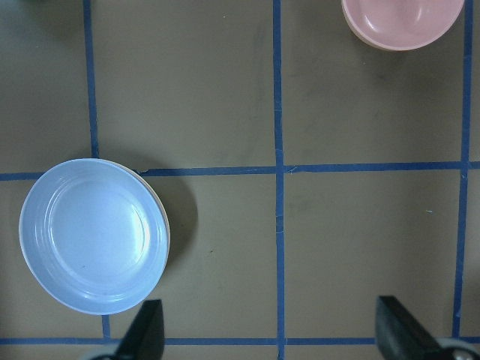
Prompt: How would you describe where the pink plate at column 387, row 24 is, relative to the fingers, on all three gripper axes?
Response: Right by 0.168 meters; up by 0.220 meters; forward by 0.298 meters

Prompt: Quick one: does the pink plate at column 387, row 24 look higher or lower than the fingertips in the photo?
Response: Higher

